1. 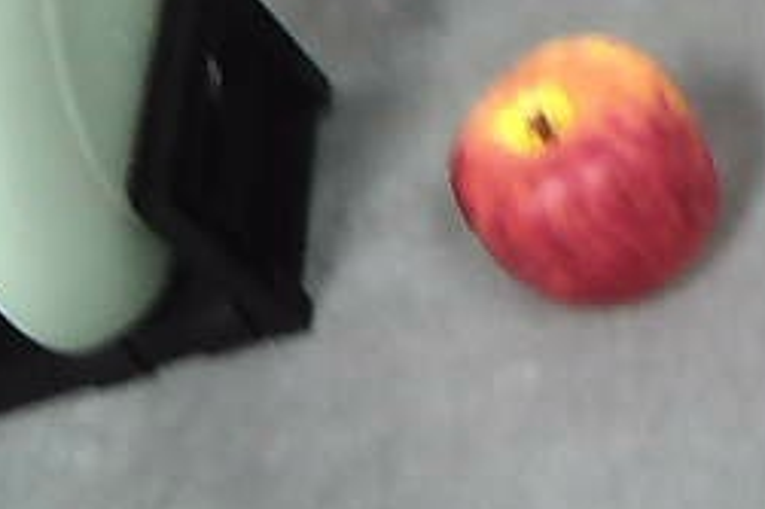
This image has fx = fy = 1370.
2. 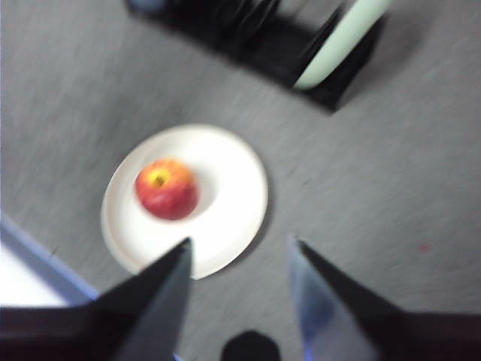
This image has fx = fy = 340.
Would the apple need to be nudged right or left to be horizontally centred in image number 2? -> Right
